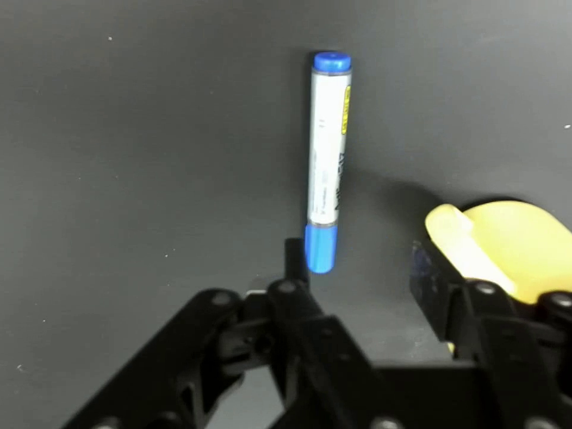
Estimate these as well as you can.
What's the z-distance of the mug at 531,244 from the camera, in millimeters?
219

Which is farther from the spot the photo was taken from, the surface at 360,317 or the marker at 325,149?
surface at 360,317

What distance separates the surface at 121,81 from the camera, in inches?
8.8

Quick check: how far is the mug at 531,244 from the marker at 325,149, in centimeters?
11.3

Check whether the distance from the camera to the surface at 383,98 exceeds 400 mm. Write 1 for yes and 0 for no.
0

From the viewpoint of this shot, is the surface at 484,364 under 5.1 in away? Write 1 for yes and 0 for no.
1

